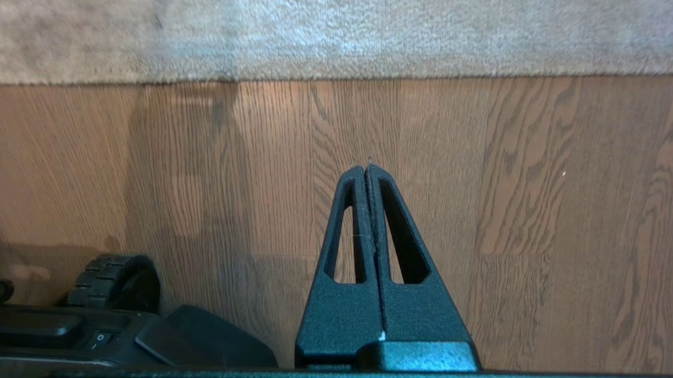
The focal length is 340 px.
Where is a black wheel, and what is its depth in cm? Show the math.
Position in the image: (118, 281)
Opposite edges: (77, 278), (159, 284)
Size in the image = √((159 - 77)² + (284 - 278)²) = 82 px
Real size ≈ 11.4 cm
Distance from the camera = focal length × real size / size in the image = 340 × 11.4 / 82 = 47.3 cm
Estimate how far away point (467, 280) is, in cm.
54.0
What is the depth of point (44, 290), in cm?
57.9
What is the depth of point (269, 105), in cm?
48.5
